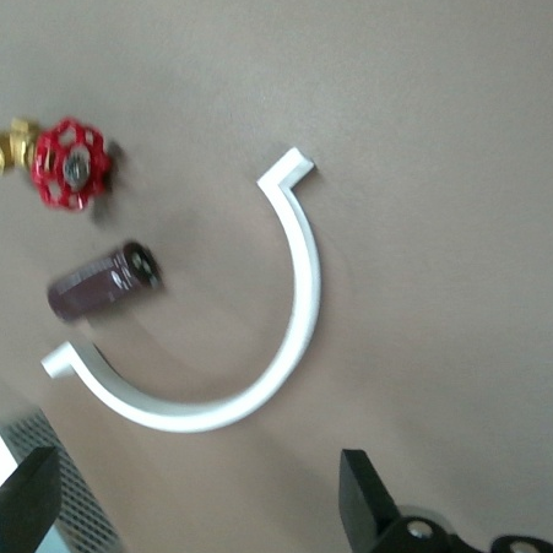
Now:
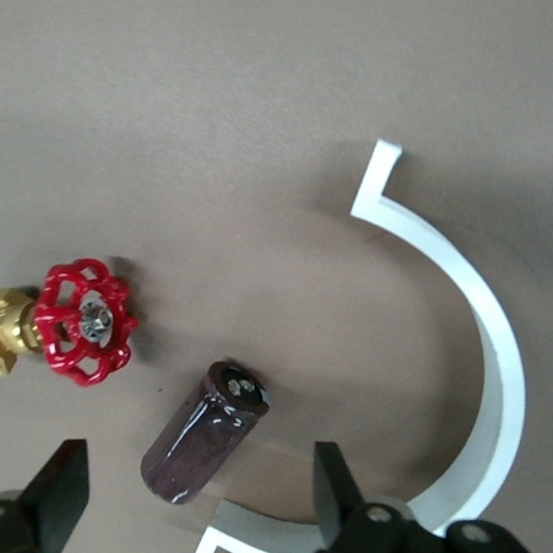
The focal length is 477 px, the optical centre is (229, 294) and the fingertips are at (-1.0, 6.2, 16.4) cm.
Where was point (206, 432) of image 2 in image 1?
[101, 281]
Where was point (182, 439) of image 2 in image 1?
[85, 275]
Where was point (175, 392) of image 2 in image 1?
[100, 252]
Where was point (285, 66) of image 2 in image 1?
[279, 78]
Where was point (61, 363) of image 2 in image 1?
[39, 181]
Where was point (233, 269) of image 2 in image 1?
[181, 189]
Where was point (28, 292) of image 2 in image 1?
[44, 126]
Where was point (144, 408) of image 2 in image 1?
[74, 250]
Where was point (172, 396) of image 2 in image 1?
[97, 253]
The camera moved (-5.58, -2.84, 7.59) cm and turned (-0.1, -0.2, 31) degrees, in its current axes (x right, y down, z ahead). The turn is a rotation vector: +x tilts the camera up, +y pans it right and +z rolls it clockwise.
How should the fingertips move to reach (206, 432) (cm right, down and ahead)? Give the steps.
Match in image 1: (101, 281)
Lens distortion: small
Corrected for the turn = (101, 281) rotated by (0.1, 0.2, -31) degrees = (114, 347)
Shift in x = 114 - 206 = -92 px
Pixels from centre = 114 - 229 = -115 px
Depth = (focal length × move right - pixels from centre × move ahead) / shift = (477 × (-5.58) - (-115) × 7.59) / (-92) = (-2661.66 - (-872.85)) / (-92) = -1788.81 / (-92) = 19.4 cm
Right of the camera = (x - centre x) × depth / focal length = (206 - 229) × 19.4 / 477 = -0.9 cm
Down from the camera = (y - centre y) × depth / focal length = (432 - 294) × 19.4 / 477 = 5.6 cm
Offset = (right, down, depth) - fingertips = (-0.9, 5.6, 19.4) - (-1.0, 6.2, 16.4) = (0.1, -0.6, 3.0) cm
Would closing now pinch that exact spot? no
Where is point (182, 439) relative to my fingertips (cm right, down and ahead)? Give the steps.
Match in image 1: (85, 275)
Lens distortion: small
Corrected for the turn = (85, 275) rotated by (0.1, 0.2, -31) degrees = (97, 351)
Shift in y = 351 - 439 = -88 px
Pixels from centre = 351 - 294 = 57 px
Depth = (focal length × move down - pixels from centre × move ahead) / shift = (477 × (-2.84) - 57 × 7.59) / (-88) = (-1354.68 - 432.63) / (-88) = -1787.31 / (-88) = 20.3 cm
Right of the camera = (x - centre x) × depth / focal length = (182 - 229) × 20.3 / 477 = -2.0 cm
Down from the camera = (y - centre y) × depth / focal length = (439 - 294) × 20.3 / 477 = 6.2 cm
Offset = (right, down, depth) - fingertips = (-2.0, 6.2, 20.3) - (-1.0, 6.2, 16.4) = (-1.0, 0.0, 3.9) cm
Would closing now pinch that exact spot? no
